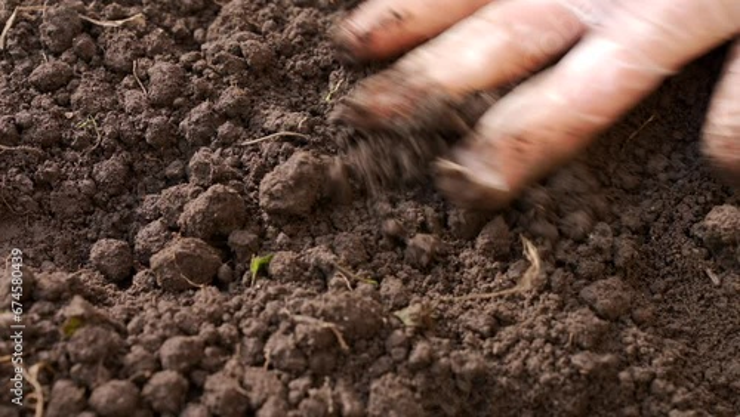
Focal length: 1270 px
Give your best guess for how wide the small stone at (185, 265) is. 0.016 m
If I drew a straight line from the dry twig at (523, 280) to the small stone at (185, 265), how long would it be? 0.080 m
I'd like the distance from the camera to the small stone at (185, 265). 0.301 m
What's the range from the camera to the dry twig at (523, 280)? 0.301 m
